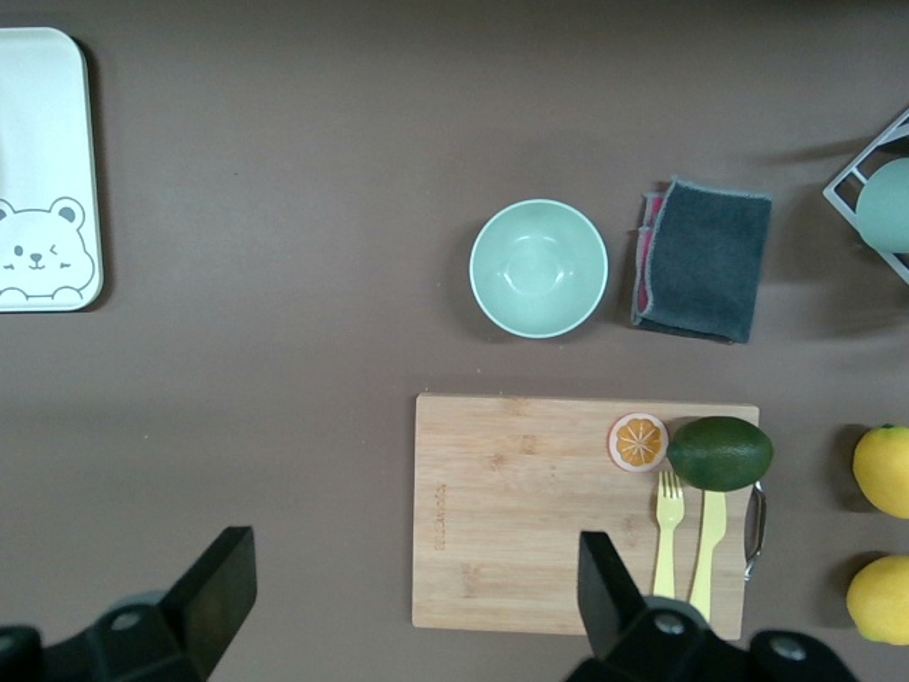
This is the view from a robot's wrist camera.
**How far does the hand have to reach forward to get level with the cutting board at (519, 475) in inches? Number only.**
14.2

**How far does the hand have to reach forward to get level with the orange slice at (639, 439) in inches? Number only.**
13.8

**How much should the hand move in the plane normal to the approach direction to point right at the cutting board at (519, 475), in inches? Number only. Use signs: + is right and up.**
2.9, -4.4

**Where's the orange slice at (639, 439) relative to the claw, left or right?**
right

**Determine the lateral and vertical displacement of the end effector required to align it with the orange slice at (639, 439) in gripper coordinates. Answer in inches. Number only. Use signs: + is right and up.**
7.4, -2.9

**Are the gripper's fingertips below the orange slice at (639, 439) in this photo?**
yes

